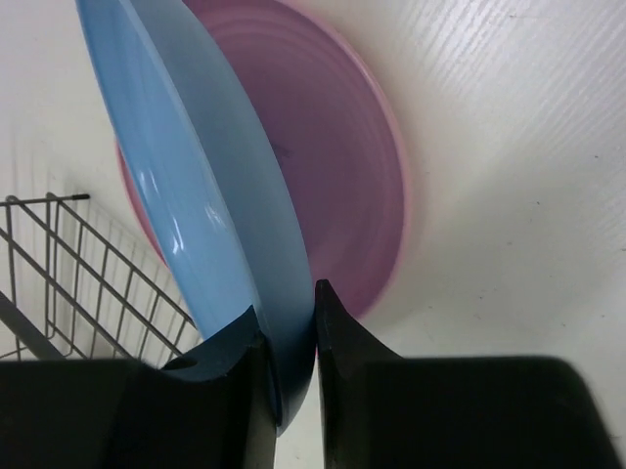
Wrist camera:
| pixel (595, 74) camera distance (meters) | 0.141 |
| pixel (190, 102) → pixel (94, 292) length (meters) | 0.379 |
| pixel (308, 49) depth (meters) | 0.178 |
